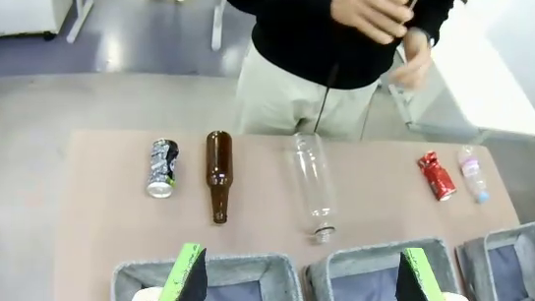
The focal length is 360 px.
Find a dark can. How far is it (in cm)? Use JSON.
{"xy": [161, 181], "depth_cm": 63.3}
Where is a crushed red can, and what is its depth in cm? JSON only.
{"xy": [441, 183], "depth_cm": 84.3}
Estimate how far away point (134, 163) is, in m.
0.686
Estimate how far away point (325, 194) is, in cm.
77.4
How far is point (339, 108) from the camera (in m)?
0.948
